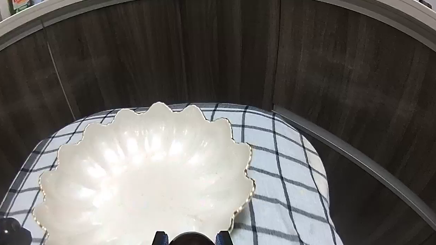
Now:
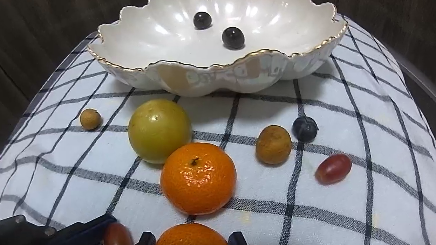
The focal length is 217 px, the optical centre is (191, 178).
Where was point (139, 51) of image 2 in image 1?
[75, 199]
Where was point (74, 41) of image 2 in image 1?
[25, 139]
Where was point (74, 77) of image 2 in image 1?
[26, 208]
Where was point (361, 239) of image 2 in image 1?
out of view
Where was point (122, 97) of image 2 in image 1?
out of view
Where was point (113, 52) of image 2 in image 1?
[54, 210]
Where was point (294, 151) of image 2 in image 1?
out of view
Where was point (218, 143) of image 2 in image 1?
out of view
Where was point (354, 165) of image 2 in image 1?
out of view
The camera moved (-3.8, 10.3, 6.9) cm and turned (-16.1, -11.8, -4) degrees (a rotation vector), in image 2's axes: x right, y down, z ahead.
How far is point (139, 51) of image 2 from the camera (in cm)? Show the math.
Same point in image 1: (75, 199)
Lens distortion: too large to triangulate
Depth by eye: about 24.3 cm
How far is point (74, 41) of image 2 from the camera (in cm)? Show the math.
Same point in image 1: (25, 139)
Lens distortion: too large to triangulate
Depth by eye: about 46.0 cm
